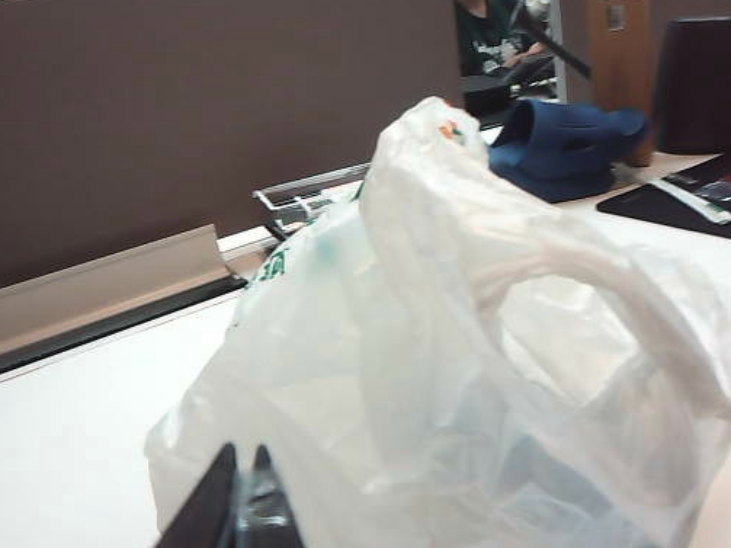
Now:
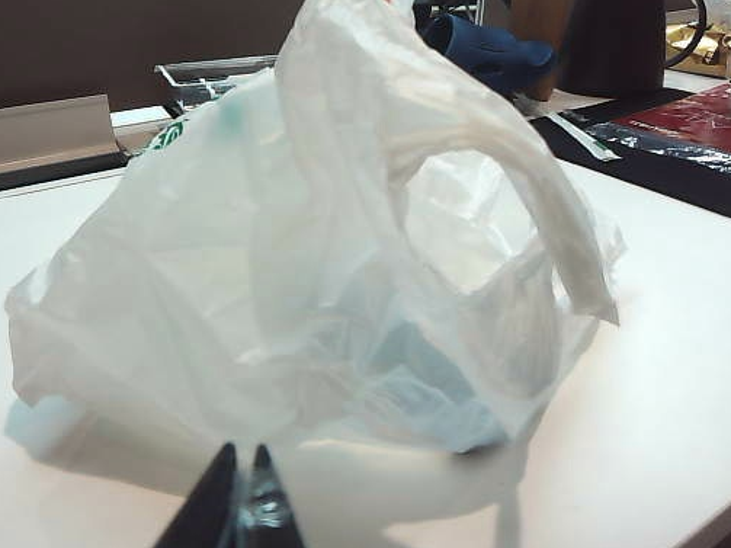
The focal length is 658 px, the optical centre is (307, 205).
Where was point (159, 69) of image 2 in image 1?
[256, 194]
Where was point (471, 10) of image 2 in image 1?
[552, 83]
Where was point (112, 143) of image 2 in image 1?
[222, 267]
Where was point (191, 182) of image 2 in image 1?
[296, 317]
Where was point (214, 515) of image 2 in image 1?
on the gripper
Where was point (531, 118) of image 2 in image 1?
[634, 188]
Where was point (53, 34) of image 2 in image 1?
[160, 178]
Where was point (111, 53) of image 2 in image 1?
[211, 186]
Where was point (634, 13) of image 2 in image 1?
[724, 66]
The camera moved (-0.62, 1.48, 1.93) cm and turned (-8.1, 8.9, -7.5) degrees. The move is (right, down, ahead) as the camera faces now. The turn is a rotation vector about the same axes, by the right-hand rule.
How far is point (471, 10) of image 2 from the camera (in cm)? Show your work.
Match in image 1: (552, 83)
Lens distortion: small
With the camera's turn undone = (552, 83) rotated by (8.1, -8.9, 7.5) degrees = (467, 18)
Shift in y = 18 - 10 = 8 px, too small to triangulate
Estimated depth ≈ 157.7 cm
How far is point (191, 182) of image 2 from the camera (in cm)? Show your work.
Match in image 1: (296, 317)
Lens distortion: small
With the camera's turn undone = (296, 317) rotated by (8.1, -8.9, 7.5) degrees = (185, 215)
Shift in y = 215 - 182 = 33 px
Pixels from centre = 215 - 205 = 10 px
Depth = (focal length * move down - pixels from centre * move ahead) / shift = (658 * 1.48 - 10 * 1.93) / 33 = (973.84 - 19.3) / 33 = 954.54 / 33 = 28.9 cm
